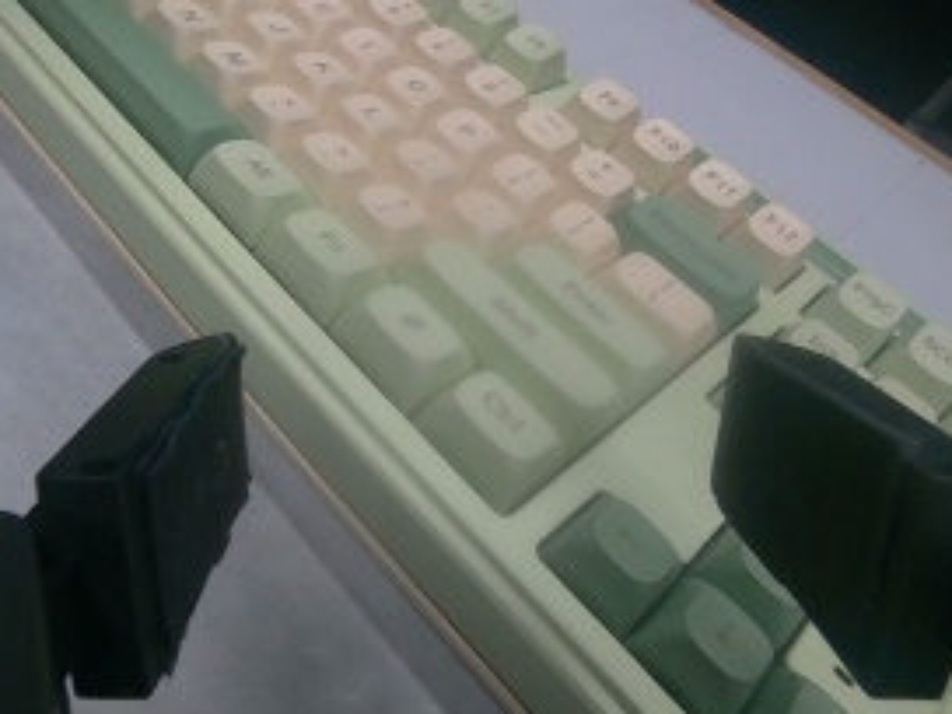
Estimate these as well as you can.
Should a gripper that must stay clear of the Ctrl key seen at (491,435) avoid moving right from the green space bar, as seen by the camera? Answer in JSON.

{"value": "yes"}

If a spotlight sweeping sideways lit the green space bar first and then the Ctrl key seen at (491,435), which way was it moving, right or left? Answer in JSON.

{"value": "right"}

